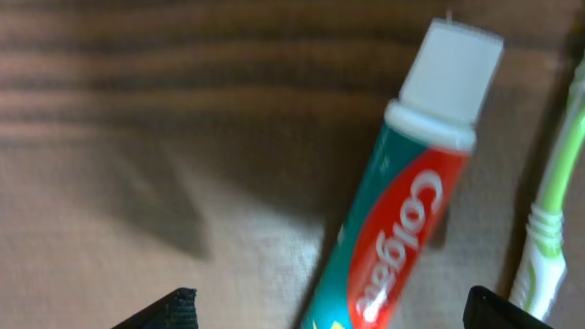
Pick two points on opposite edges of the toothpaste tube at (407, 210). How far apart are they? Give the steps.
Physical size ~ 2.1 cm
Opposite edges: (358, 191), (436, 222)
Apparent size = sqrt((436 - 358)**2 + (222 - 191)**2) = 84 px
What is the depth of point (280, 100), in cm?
8.8
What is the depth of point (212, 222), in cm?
10.3
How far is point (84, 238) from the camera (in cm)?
10.6
